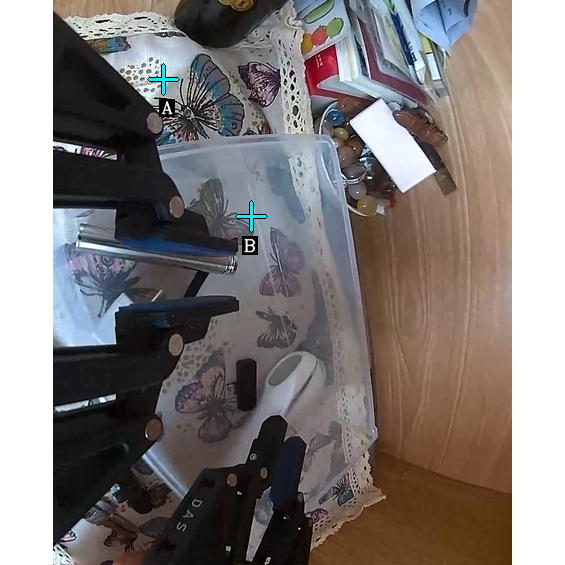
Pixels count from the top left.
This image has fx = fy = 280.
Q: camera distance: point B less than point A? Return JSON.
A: {"estimate": false}
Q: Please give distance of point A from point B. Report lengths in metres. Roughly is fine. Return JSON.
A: {"estimate_m": 0.12}
